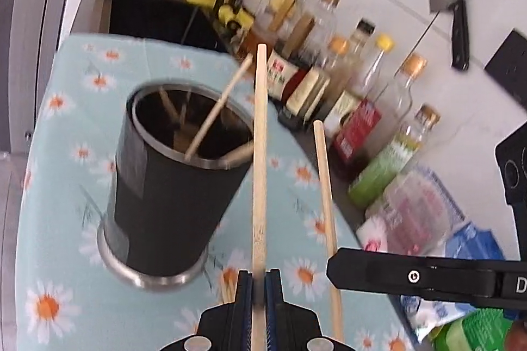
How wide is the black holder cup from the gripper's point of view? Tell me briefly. Roughly 9.3 centimeters.
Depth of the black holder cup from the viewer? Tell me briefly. 23.3 centimeters or so.
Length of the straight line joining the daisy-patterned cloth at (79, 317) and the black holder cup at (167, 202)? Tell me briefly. I get 14.1 centimeters.
